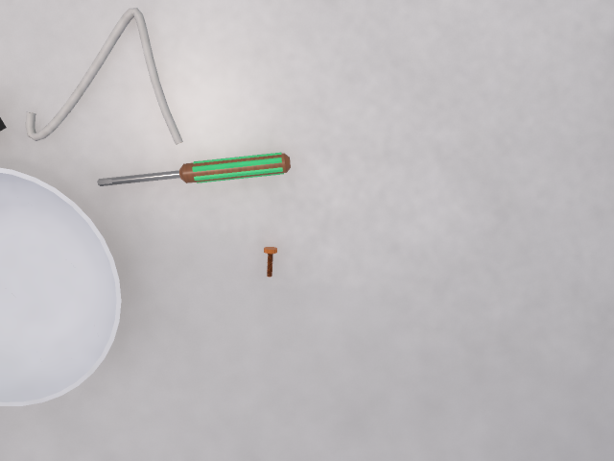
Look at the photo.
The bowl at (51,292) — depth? 34.3 cm.
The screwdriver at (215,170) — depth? 31.6 cm.
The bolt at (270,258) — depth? 33.5 cm.
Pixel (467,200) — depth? 33.3 cm.
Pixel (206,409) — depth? 36.4 cm.
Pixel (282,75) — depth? 31.8 cm.
